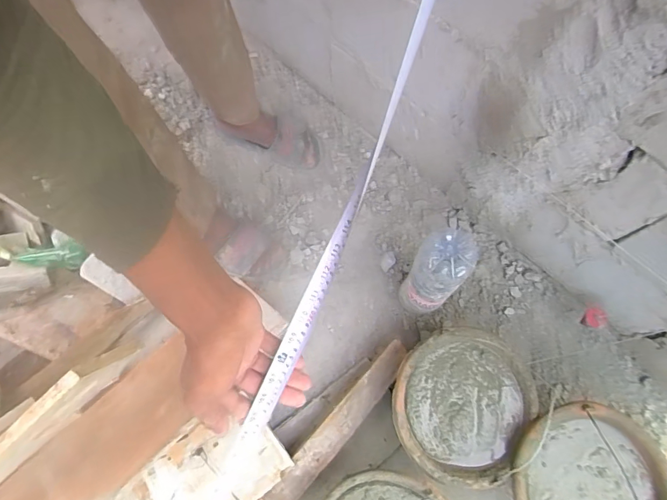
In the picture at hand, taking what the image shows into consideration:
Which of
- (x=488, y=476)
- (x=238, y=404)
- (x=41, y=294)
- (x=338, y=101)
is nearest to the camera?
(x=238, y=404)

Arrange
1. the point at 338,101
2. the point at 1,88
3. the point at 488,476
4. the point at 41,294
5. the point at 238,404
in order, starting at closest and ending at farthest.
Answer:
1. the point at 1,88
2. the point at 238,404
3. the point at 488,476
4. the point at 41,294
5. the point at 338,101

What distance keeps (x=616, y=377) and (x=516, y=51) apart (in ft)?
2.458

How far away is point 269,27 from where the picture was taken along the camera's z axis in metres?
1.046

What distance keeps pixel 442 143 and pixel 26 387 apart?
2.912 ft

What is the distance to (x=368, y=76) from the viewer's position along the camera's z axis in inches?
34.28

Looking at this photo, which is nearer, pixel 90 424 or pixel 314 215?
pixel 90 424

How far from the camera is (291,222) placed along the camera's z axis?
1032 mm

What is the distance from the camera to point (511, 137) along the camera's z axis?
0.727 m

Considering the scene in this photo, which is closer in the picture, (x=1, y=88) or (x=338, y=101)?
(x=1, y=88)

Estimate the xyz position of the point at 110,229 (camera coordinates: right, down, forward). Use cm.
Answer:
(-15.2, -1.4, 29.3)

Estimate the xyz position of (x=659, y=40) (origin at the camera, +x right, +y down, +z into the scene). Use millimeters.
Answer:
(345, -222, 457)

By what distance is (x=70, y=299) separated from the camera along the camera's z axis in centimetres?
90.5

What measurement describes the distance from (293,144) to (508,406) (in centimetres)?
72.9

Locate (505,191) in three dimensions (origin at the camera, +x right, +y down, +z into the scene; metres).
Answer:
(0.336, -0.115, 0.842)

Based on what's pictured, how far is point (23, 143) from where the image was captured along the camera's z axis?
9.99 inches

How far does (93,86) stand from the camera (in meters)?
0.289

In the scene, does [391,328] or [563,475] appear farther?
[391,328]

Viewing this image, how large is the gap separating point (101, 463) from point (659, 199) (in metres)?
0.963

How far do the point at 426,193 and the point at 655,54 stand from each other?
0.574m

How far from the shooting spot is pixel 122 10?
50.07 inches

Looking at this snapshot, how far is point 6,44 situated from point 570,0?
1.789 feet

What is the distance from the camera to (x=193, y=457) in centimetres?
74.9
